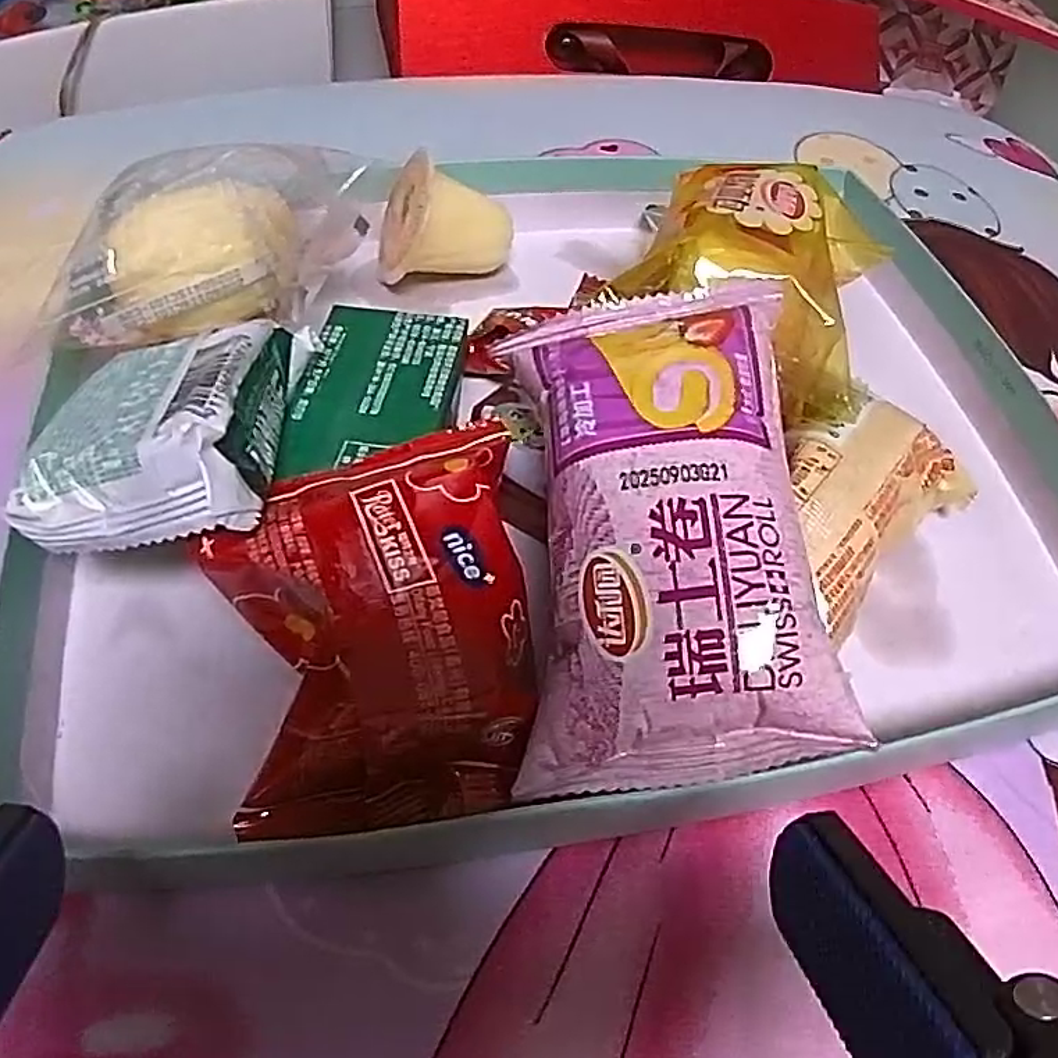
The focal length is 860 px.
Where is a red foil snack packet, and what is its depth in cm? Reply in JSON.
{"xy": [395, 638], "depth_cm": 15.1}
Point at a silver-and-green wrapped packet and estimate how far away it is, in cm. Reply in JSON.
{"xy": [145, 458], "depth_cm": 16.2}
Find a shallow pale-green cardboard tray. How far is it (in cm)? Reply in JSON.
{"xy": [6, 652], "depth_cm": 18.1}
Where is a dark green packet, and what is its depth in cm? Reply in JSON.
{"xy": [381, 381], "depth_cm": 21.7}
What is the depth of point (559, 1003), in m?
0.153
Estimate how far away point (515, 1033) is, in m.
0.150
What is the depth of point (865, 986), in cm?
7.8
